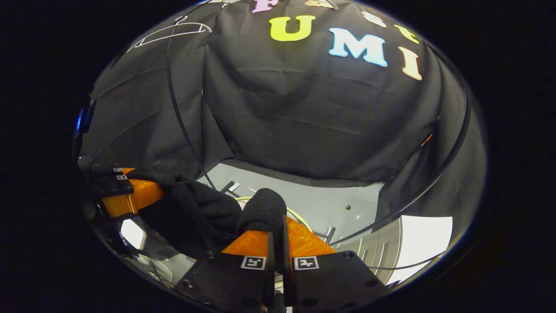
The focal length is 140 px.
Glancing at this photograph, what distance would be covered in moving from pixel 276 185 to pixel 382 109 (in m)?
1.010

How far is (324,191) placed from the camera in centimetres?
106.4

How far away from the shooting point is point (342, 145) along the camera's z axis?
873mm

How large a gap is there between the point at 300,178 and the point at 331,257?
1124 mm

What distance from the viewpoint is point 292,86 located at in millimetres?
710

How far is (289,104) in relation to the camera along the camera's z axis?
790 mm

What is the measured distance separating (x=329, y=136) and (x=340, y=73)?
1.514 ft

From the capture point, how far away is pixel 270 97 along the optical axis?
2.569 feet

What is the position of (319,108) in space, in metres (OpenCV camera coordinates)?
(0.239, -0.346, 0.747)

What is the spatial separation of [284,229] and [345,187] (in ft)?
3.662

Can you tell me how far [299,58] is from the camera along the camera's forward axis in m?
0.583

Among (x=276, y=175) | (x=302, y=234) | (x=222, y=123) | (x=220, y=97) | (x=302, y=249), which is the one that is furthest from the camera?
(x=276, y=175)

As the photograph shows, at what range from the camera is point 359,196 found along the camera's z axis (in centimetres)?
98.0

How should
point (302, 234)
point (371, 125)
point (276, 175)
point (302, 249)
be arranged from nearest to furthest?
point (302, 249) → point (302, 234) → point (371, 125) → point (276, 175)

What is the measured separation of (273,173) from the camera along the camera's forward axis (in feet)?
3.984

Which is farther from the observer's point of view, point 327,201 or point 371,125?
point 327,201

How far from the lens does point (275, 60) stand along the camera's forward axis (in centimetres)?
61.3

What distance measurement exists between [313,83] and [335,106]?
0.649 feet

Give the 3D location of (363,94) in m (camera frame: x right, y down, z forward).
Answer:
(0.473, -0.419, 0.600)

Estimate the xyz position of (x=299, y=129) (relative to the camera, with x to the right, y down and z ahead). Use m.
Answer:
(0.131, -0.225, 0.883)

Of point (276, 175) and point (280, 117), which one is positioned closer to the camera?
point (280, 117)

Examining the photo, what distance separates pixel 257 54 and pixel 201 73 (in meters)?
0.430

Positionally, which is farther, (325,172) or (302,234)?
(325,172)
